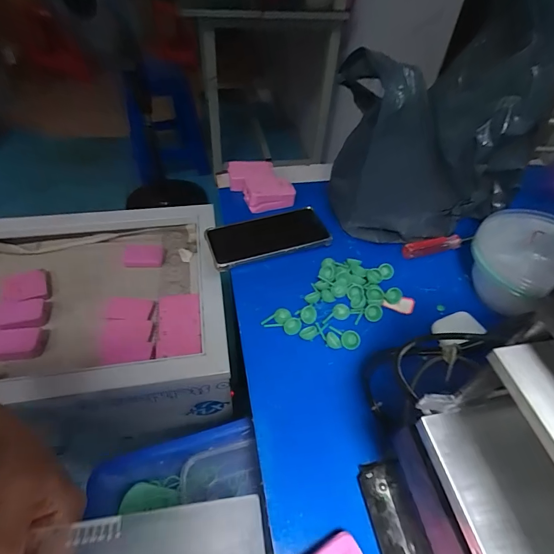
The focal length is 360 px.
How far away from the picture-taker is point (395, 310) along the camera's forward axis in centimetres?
42.9

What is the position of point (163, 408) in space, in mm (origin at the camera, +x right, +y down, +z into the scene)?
(-179, 209, 568)

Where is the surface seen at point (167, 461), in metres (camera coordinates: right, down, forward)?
(-0.120, 0.202, 0.393)

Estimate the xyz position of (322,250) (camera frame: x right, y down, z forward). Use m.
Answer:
(0.062, -0.036, 0.492)

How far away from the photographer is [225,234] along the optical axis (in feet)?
1.65

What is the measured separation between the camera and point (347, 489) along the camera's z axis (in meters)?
0.30

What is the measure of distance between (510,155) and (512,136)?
0.123 ft

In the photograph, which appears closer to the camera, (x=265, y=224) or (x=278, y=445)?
(x=278, y=445)

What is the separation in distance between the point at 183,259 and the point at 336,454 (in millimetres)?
519

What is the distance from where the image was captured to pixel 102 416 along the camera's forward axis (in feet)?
1.77

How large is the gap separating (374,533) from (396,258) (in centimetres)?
31.9

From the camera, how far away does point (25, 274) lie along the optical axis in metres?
0.68

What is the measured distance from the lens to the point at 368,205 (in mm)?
450

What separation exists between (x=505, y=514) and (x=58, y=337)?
0.65 meters

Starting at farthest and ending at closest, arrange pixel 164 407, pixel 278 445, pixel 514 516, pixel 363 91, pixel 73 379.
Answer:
pixel 164 407 > pixel 73 379 > pixel 363 91 > pixel 278 445 > pixel 514 516

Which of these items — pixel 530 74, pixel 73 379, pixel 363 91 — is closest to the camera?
pixel 530 74

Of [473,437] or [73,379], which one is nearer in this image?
[473,437]

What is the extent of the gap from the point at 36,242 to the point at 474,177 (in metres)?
0.79

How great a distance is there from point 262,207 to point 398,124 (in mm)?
233

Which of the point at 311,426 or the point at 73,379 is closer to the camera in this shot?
the point at 311,426

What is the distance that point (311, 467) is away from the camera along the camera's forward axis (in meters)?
0.31

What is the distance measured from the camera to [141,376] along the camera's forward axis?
1.671ft

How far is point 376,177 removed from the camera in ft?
1.37
